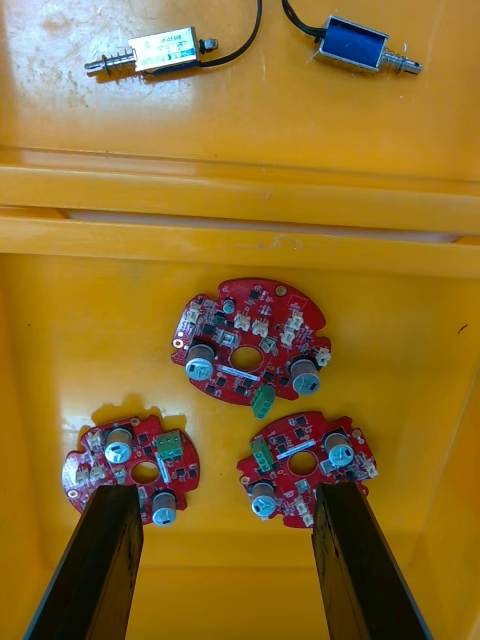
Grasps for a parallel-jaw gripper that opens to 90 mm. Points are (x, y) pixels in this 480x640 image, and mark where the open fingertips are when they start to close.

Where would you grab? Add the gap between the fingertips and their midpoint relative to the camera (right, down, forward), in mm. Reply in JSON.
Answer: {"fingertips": [[135, 13], [149, 100]], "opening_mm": 36, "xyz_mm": [-42, -120, 186]}

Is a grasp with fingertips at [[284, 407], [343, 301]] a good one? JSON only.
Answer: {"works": true}

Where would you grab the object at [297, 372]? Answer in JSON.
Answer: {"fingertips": [[217, 264], [341, 341]]}

